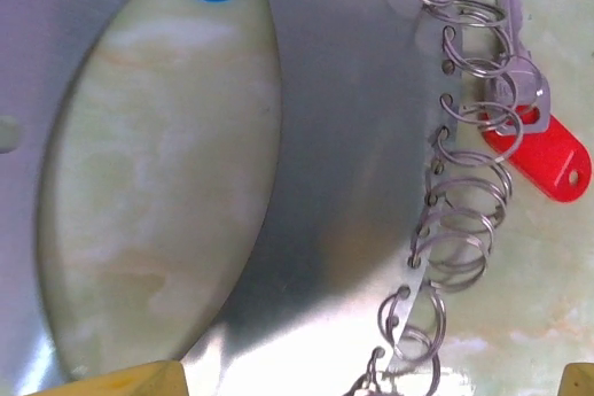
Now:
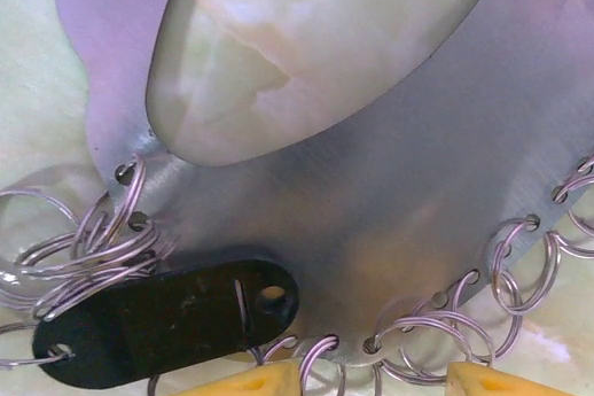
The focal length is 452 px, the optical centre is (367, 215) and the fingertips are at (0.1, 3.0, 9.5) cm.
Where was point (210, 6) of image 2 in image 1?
[75, 262]
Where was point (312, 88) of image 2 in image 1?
[187, 273]
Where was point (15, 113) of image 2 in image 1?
out of view
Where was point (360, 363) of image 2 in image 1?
out of view
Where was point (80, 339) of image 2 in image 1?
out of view
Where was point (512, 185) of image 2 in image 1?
[374, 278]
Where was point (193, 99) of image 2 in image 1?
[100, 332]
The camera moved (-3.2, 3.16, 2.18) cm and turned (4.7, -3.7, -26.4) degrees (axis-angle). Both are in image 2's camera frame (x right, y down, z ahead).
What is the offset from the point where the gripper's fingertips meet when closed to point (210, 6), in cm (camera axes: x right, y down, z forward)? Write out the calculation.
Same point in image 1: (75, 262)
Lens distortion: small
Without the rotation = (75, 262) rotated by (-4.7, 3.7, 26.4) degrees = (115, 172)
Shift in y = 172 − 6 = 166 px
Pixels from centre = 172 − 215 = -43 px
Depth = (focal length × move down − pixels from centre × move ahead) / shift = (452 × 3.16 − (-43) × 2.18) / 166 = (1428.32 − (-93.74)) / 166 = 1522.06 / 166 = 9.2 cm
Right of the camera = (x − centre x) × depth / focal length = (210 − 367) × 9.2 / 452 = -3.2 cm
Down from the camera = (y − centre y) × depth / focal length = (6 − 215) × 9.2 / 452 = -4.3 cm
From the fingertips = (right, down, depth) − fingertips = (-3.2, -4.3, 9.2) − (0.1, 3.0, 9.5) = (-3.3, -7.3, -0.3) cm
Between the fingers? no
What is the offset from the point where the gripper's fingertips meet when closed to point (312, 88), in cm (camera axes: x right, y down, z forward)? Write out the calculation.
Same point in image 1: (187, 273)
Lens distortion: small
Without the rotation = (187, 273) rotated by (-4.7, 3.7, 26.4) degrees = (203, 229)
Shift in y = 229 − 88 = 141 px
Pixels from centre = 229 − 215 = 14 px
Depth = (focal length × move down − pixels from centre × move ahead) / shift = (452 × 3.16 − 14 × 2.18) / 141 = (1428.32 − 30.52) / 141 = 1397.8 / 141 = 9.9 cm
Right of the camera = (x − centre x) × depth / focal length = (312 − 367) × 9.9 / 452 = -1.2 cm
Down from the camera = (y − centre y) × depth / focal length = (88 − 215) × 9.9 / 452 = -2.8 cm
From the fingertips = (right, down, depth) − fingertips = (-1.2, -2.8, 9.9) − (0.1, 3.0, 9.5) = (-1.3, -5.8, 0.4) cm
Between the fingers? no
